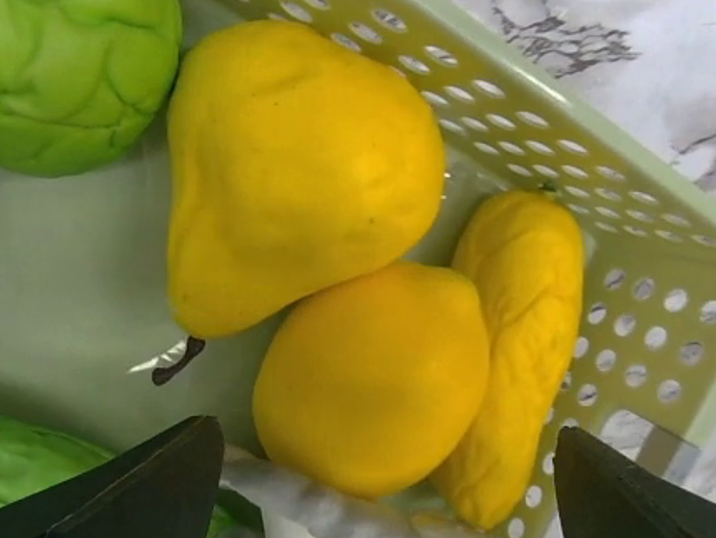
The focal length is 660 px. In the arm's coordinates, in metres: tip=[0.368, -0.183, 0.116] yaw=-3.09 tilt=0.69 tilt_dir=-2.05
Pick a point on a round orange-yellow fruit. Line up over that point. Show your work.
Round orange-yellow fruit: pixel (374, 378)
Where the gripper would land: (338, 394)
Error right in the picture ≈ 0.010 m
Error up in the picture ≈ 0.004 m
Picture right, in the arm's axes = (cos(yaw), sin(yaw)) = (cos(-3.09), sin(-3.09)) = (-0.999, -0.052)
Picture up, in the arm's axes = (-sin(yaw), cos(yaw)) = (0.052, -0.999)
Move = error right * picture right + error up * picture up = 0.010 * (-0.999, -0.052) + 0.004 * (0.052, -0.999) = (-0.010, -0.005) m
Target = tip + move = (0.368, -0.183) + (-0.010, -0.005) = (0.358, -0.188) m
Distance to move = sqrt((-0.010)^2 + (-0.005)^2) = 0.011 m
Already lined up (within 0.02 m)? 0.011 < 0.02, so yes
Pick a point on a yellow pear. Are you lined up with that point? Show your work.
Yellow pear: pixel (297, 171)
Where the gripper would land: (338, 394)
Error right in the picture ≈ -0.010 m
Error up in the picture ≈ 0.060 m
Picture right, in the arm's axes = (cos(yaw), sin(yaw)) = (cos(-3.09), sin(-3.09)) = (-0.999, -0.052)
Picture up, in the arm's axes = (-sin(yaw), cos(yaw)) = (0.052, -0.999)
Move = error right * picture right + error up * picture up = -0.010 * (-0.999, -0.052) + 0.060 * (0.052, -0.999) = (0.013, -0.059) m
Target = tip + move = (0.368, -0.183) + (0.013, -0.059) = (0.381, -0.242) m
Distance to move = sqrt(0.013^2 + (-0.059)^2) = 0.060 m
Lined up (within 0.02 m)? 0.060 >= 0.02, so no
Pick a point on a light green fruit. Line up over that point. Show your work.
Light green fruit: pixel (30, 52)
Where the gripper would land: (338, 394)
Error right in the picture ≈ -0.062 m
Error up in the picture ≈ 0.083 m
Picture right, in the arm's axes = (cos(yaw), sin(yaw)) = (cos(-3.09), sin(-3.09)) = (-0.999, -0.052)
Picture up, in the arm's axes = (-sin(yaw), cos(yaw)) = (0.052, -0.999)
Move = error right * picture right + error up * picture up = -0.062 * (-0.999, -0.052) + 0.083 * (0.052, -0.999) = (0.066, -0.080) m
Target = tip + move = (0.368, -0.183) + (0.066, -0.080) = (0.434, -0.263) m
Distance to move = sqrt(0.066^2 + (-0.080)^2) = 0.104 m
Already lined up (within 0.02 m)? 0.104 >= 0.02, so no
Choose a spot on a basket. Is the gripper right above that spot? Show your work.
Basket: pixel (676, 256)
Where the gripper would land: (338, 394)
Error right in the picture ≈ 0.128 m
Error up in the picture ≈ 0.029 m
Picture right, in the arm's axes = (cos(yaw), sin(yaw)) = (cos(-3.09), sin(-3.09)) = (-0.999, -0.052)
Picture up, in the arm's axes = (-sin(yaw), cos(yaw)) = (0.052, -0.999)
Move = error right * picture right + error up * picture up = 0.128 * (-0.999, -0.052) + 0.029 * (0.052, -0.999) = (-0.126, -0.036) m
Target = tip + move = (0.368, -0.183) + (-0.126, -0.036) = (0.242, -0.219) m
Distance to move = sqrt((-0.126)^2 + (-0.036)^2) = 0.131 m
Lined up (within 0.02 m)? 0.131 >= 0.02, so no
